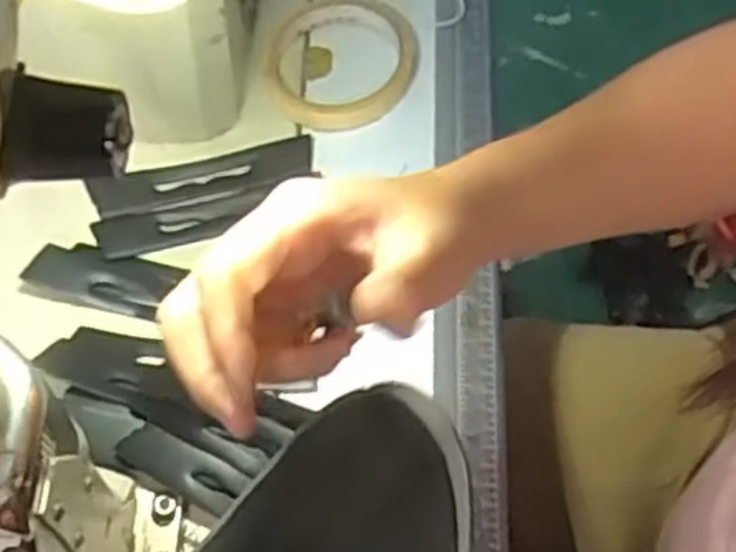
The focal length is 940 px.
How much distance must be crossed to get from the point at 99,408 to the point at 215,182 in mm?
152

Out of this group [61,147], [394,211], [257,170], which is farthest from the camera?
[257,170]

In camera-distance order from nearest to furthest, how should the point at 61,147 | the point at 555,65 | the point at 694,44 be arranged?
1. the point at 61,147
2. the point at 694,44
3. the point at 555,65

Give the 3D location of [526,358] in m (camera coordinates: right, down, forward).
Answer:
(0.106, 0.056, 0.642)

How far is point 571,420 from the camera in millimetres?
614

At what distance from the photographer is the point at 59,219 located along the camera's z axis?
0.515 meters

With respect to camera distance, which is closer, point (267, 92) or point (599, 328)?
point (267, 92)

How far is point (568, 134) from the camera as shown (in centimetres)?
36.7

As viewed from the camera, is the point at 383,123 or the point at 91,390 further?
the point at 383,123

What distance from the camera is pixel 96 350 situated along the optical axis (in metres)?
0.469

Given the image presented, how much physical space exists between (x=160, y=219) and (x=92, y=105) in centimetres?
34.4

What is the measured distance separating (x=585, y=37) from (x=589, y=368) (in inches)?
39.17

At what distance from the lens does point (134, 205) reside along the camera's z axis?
52.0 centimetres

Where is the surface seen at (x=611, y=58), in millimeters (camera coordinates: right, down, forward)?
(375, -337, 1508)

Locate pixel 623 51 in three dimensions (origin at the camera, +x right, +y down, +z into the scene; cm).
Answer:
(39.1, -34.5, 149.8)

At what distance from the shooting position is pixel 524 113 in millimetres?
1458

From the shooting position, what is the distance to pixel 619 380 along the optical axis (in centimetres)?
60.8

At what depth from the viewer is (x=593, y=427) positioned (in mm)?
601

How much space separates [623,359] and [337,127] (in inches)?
9.52

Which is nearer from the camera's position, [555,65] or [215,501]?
[215,501]

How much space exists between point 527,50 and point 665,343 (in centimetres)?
93.3

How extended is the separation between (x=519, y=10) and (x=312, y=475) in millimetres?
1308

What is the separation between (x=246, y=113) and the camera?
54.7cm
